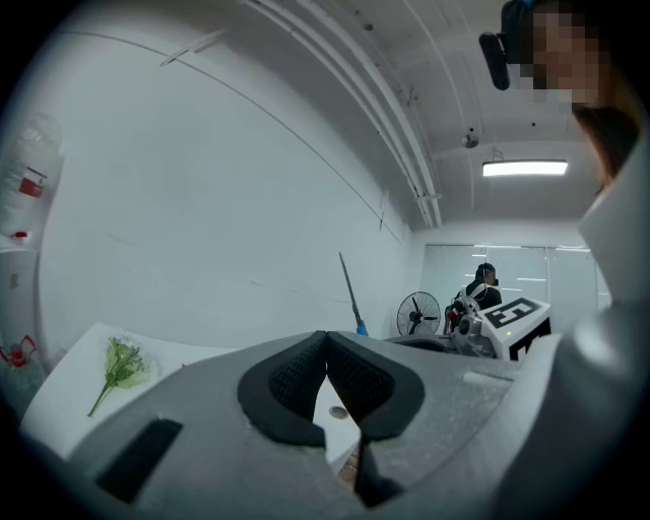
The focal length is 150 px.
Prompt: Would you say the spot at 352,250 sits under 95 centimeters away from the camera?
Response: no

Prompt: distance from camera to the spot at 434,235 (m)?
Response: ~2.580 meters

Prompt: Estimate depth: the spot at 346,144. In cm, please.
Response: ~141.5 centimeters

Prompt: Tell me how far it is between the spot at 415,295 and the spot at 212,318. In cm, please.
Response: ~240.3 centimeters

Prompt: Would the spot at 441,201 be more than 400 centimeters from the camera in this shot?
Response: no

